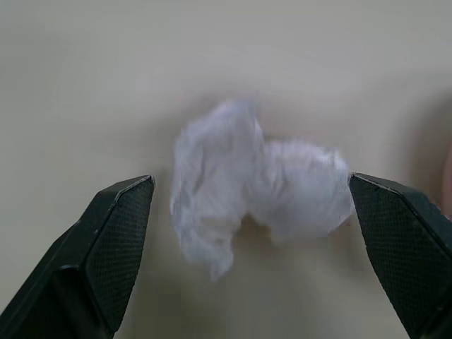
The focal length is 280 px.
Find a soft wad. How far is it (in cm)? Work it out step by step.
Position in the image: (255, 191)
Edge pixels: (170, 211), (325, 147)
Size in the image = √((325 - 170)² + (211 - 147)²) = 168 px
Actual size ≈ 5.8 cm
Depth = focal length × actual size / size in the image = 280 × 5.8 / 168 = 9.7 cm
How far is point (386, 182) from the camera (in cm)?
8.3
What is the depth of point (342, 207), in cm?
9.7
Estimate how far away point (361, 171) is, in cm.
11.8
